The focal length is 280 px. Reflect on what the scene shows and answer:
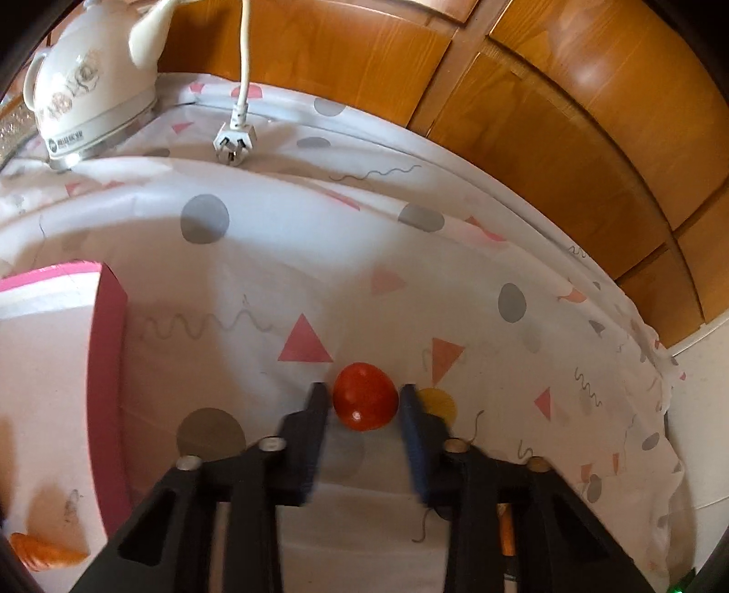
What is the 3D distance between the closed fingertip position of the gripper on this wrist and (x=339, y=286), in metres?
0.057

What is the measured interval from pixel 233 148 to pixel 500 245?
206 mm

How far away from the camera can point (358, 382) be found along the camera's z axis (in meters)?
0.108

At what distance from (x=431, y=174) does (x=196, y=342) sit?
225 mm

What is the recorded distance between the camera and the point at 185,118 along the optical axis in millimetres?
184

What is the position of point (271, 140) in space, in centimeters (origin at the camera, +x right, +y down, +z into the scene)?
(-7.8, -15.3, 19.7)

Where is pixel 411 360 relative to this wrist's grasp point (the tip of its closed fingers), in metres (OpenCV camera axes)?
(0.027, -0.011, 0.019)

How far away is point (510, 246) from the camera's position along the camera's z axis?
180mm

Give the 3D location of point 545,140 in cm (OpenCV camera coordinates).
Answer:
(18.8, -18.1, 19.7)

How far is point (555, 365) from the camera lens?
0.195 metres

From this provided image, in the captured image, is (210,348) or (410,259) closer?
(210,348)

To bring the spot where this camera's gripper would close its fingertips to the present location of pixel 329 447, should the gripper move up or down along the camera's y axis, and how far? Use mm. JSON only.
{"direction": "down", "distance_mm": 23}

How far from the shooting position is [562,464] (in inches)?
6.07

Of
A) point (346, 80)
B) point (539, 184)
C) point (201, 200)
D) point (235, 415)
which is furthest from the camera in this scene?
point (539, 184)

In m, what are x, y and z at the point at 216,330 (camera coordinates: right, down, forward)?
(-0.068, 0.006, 0.117)

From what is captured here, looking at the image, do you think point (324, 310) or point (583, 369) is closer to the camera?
point (324, 310)

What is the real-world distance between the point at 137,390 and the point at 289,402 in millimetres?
72

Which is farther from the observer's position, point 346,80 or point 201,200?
point 346,80

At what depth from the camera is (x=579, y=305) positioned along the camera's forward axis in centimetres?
20.0

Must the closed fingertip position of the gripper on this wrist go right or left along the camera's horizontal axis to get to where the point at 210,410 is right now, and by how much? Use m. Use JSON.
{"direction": "left", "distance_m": 0.064}

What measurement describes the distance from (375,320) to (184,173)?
0.142 m

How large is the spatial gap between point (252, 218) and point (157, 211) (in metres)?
0.060

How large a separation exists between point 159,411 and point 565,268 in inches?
14.02

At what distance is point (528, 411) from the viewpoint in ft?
0.540

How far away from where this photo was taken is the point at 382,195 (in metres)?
0.165

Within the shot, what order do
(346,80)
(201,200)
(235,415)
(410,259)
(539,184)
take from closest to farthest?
(235,415) → (201,200) → (410,259) → (346,80) → (539,184)

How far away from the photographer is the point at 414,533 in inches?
4.15
